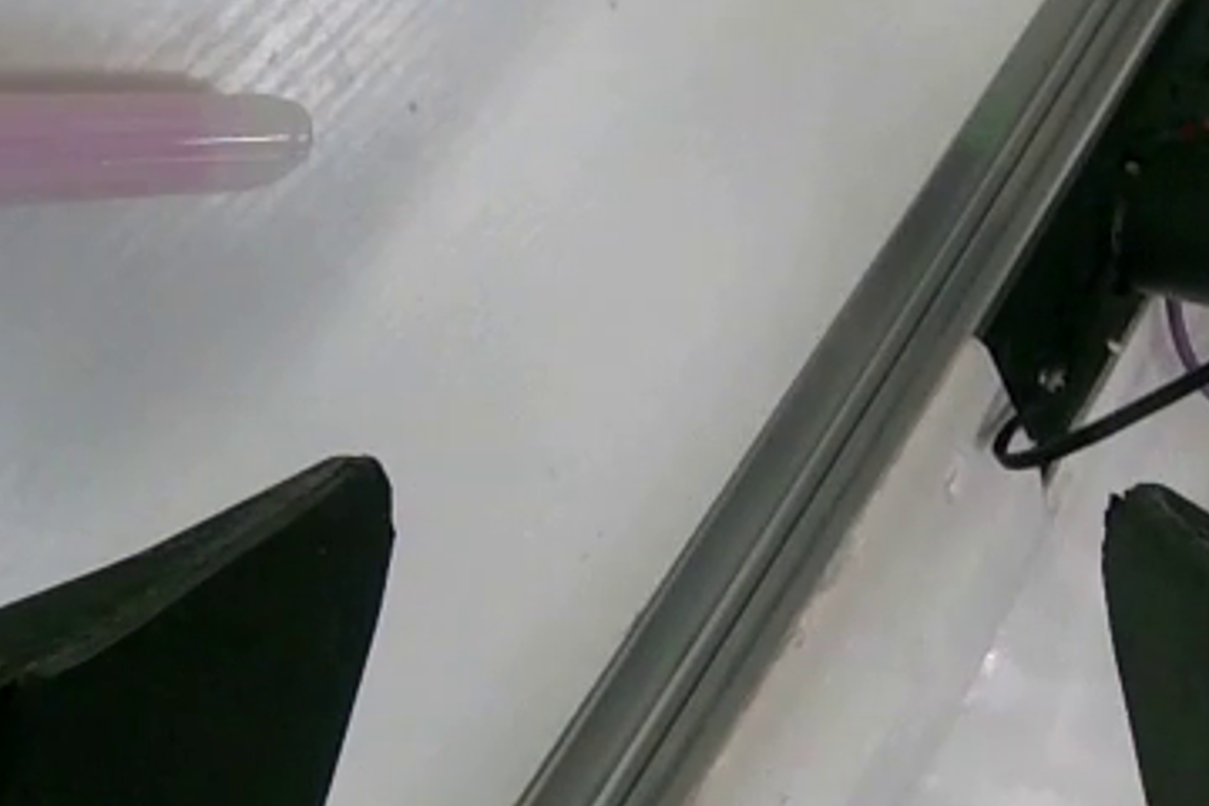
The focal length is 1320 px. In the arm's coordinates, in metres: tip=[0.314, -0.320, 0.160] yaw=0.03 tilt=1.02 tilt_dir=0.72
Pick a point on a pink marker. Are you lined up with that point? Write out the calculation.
Pink marker: at (5, 149)
Where the gripper would land if lowered straight down: (131, 290)
Error right in the picture ≈ -0.023 m
Error up in the picture ≈ 0.030 m
Picture right, in the arm's axes = (cos(yaw), sin(yaw)) = (cos(0.03), sin(0.03)) = (1.000, 0.030)
Picture up, in the arm's axes = (-sin(yaw), cos(yaw)) = (-0.030, 1.000)
Move = error right × picture right + error up × picture up = -0.023 × (1.000, 0.030) + 0.030 × (-0.030, 1.000) = (-0.024, 0.029) m
Goal = tip + move = (0.314, -0.320) + (-0.024, 0.029) = (0.290, -0.291) m
Distance to move = √((-0.024)² + 0.029²) = 0.038 m
Lined up (within 0.02 m)? 0.038 ≥ 0.02, so no
